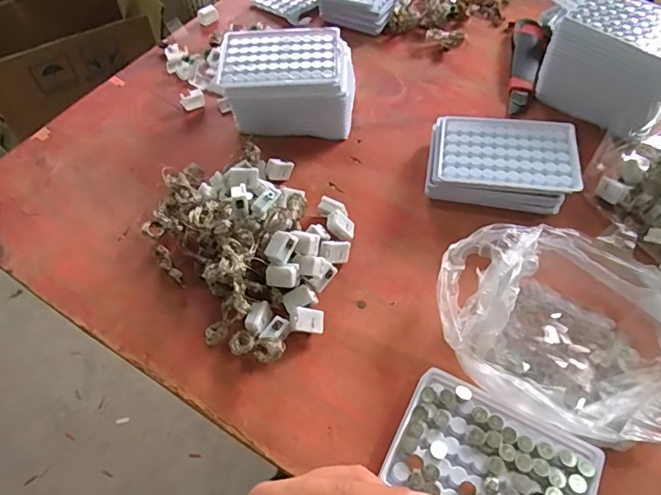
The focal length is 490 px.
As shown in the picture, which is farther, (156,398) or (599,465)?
(156,398)

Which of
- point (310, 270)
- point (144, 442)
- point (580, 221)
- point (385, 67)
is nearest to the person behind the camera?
point (310, 270)

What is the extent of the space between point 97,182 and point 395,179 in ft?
1.044

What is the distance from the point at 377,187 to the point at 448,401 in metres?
0.240

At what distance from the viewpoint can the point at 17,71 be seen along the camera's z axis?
3.384 ft

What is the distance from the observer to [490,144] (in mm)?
491

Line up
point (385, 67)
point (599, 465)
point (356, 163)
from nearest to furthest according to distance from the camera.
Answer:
point (599, 465), point (356, 163), point (385, 67)

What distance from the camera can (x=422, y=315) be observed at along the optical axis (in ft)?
1.396

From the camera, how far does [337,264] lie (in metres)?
0.449

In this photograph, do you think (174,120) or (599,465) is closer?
(599,465)

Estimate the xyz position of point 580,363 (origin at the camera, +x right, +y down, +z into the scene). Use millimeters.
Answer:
(201, 94, 391)

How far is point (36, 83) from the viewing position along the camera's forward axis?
3.510 feet

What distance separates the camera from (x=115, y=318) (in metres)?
0.427

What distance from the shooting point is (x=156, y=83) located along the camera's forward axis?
62.0cm

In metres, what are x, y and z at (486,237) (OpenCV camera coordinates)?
(0.131, -0.008, 0.410)

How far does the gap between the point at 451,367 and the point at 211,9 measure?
587mm

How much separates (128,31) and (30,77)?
0.235 m

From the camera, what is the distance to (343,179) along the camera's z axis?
52.0 centimetres

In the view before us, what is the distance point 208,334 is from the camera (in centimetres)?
41.0

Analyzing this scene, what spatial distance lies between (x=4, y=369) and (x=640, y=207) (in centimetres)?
107.9

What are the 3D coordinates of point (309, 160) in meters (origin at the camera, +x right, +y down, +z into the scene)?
(-0.023, -0.095, 0.531)

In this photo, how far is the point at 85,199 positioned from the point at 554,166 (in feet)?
1.545

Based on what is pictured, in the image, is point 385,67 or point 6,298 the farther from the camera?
point 6,298
